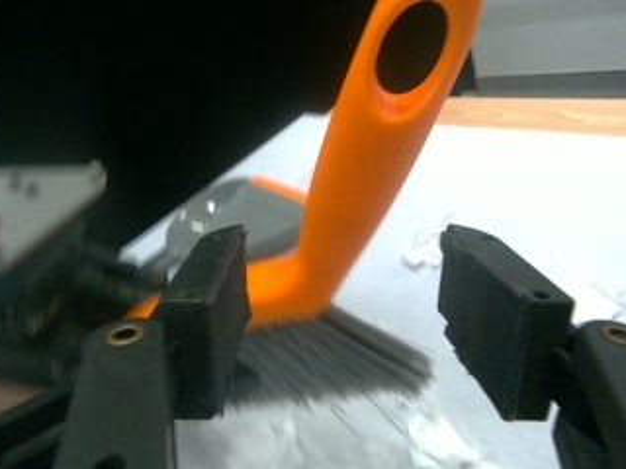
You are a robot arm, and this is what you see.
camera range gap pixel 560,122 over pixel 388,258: 8.5 centimetres
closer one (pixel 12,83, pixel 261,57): pixel 12,83
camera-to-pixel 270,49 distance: 104.0 centimetres
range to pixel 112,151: 90.0 centimetres
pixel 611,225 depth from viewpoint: 28.8 centimetres
